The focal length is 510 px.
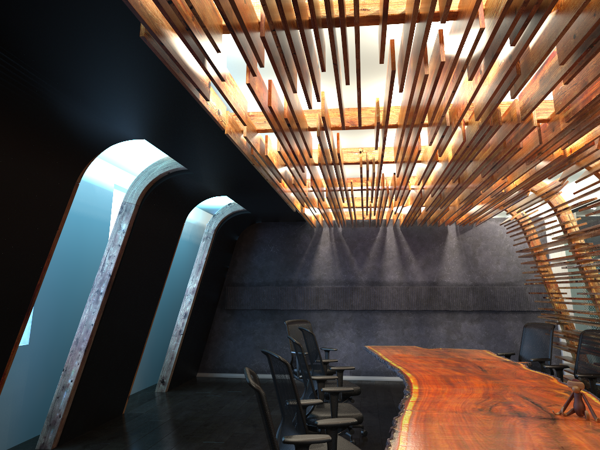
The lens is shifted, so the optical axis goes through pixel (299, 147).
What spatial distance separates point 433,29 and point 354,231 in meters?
7.25

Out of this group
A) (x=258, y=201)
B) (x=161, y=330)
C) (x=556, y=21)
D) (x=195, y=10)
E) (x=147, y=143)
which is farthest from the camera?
(x=161, y=330)

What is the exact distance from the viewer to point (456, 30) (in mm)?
2807

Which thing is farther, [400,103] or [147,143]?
[147,143]

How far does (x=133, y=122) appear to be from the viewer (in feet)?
14.4

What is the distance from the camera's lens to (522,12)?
2.41m

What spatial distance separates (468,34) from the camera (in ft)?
8.63

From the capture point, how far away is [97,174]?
7616 mm

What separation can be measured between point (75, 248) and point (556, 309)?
717 cm

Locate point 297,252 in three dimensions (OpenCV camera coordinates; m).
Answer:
(-0.04, 2.18, 10.68)

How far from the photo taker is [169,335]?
10.2 m

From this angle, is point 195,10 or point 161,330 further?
point 161,330

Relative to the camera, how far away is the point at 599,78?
339 cm

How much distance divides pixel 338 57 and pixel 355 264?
312 inches

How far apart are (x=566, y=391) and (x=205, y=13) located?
170 inches

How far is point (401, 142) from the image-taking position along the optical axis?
4.54 metres

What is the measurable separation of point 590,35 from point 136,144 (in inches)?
224

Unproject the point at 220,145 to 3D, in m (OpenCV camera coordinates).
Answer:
(-0.78, -0.03, 5.06)

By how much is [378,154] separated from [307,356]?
12.5ft

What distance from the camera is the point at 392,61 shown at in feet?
10.1

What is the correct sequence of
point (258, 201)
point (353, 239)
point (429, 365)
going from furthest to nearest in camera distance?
point (353, 239) → point (258, 201) → point (429, 365)

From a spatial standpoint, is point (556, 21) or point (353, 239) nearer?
point (556, 21)

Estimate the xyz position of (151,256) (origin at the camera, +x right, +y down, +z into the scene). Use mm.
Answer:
(-1984, 1448, 6863)
